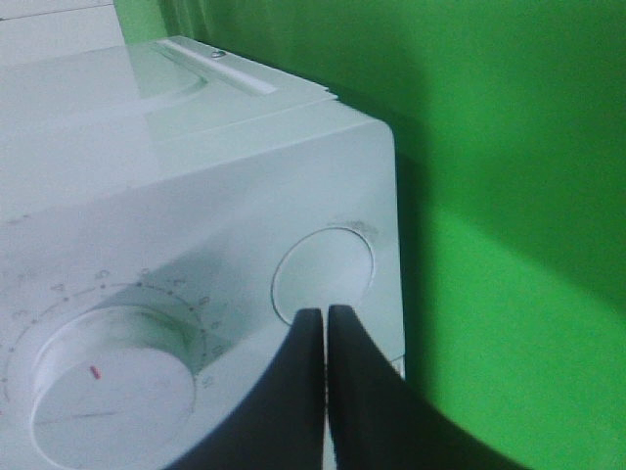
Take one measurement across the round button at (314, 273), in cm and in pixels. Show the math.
Actual size ≈ 3.4 cm
Opposite edges: (272, 286), (373, 257)
Size in the image = sqrt((373 - 272)^2 + (286 - 257)^2) = 105 px
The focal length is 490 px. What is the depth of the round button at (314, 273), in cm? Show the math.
Depth = focal length * actual size / size in the image = 490 * 3.4 / 105 = 15.9 cm
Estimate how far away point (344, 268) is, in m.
0.152
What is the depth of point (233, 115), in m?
0.167
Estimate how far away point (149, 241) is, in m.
0.122
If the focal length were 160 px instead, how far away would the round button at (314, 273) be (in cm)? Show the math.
Depth = focal length * actual size / size in the image = 160 * 3.4 / 105 = 5.2 cm
